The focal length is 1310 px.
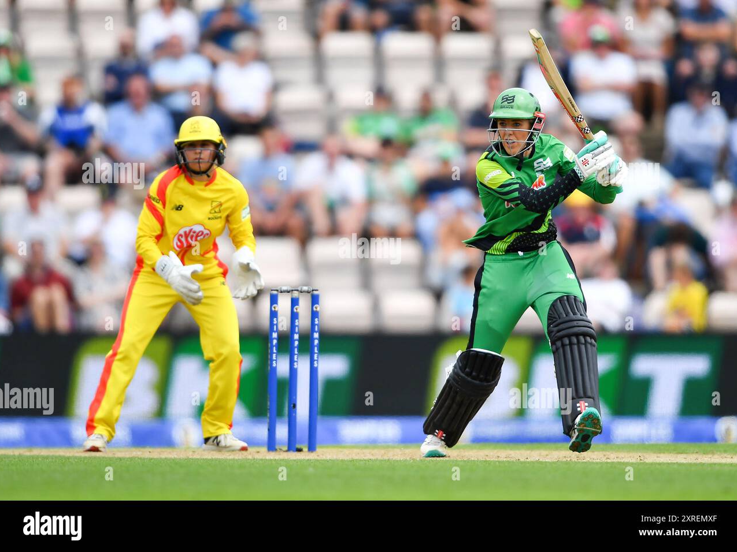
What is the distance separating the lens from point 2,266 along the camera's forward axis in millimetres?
12449

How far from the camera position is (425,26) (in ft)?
49.7

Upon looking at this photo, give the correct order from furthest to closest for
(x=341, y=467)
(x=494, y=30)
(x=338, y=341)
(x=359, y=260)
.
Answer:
(x=494, y=30)
(x=359, y=260)
(x=338, y=341)
(x=341, y=467)

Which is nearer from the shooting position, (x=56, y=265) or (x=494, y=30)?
(x=56, y=265)

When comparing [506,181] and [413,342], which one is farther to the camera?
[413,342]

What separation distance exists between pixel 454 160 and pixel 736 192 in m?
2.97

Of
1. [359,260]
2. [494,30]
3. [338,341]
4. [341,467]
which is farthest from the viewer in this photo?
[494,30]

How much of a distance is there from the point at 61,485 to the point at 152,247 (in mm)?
2317

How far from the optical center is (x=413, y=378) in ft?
35.4

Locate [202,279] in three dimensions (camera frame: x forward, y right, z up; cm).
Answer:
(889, -113, -2)

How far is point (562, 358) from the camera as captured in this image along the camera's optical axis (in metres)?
7.64

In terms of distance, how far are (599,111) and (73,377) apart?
257 inches

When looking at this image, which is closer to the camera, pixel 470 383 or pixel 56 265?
pixel 470 383

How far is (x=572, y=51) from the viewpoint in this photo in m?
14.6

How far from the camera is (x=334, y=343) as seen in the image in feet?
35.5

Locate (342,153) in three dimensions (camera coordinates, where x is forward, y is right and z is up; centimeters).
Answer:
(1363, -27, 127)

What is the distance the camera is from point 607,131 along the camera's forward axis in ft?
45.4

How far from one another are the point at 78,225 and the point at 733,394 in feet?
20.9

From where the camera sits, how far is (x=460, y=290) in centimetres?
1229

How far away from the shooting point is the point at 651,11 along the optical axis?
15.2m

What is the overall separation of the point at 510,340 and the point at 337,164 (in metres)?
3.36

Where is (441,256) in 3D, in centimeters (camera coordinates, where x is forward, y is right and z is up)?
(1289, 72, 19)

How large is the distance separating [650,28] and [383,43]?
121 inches
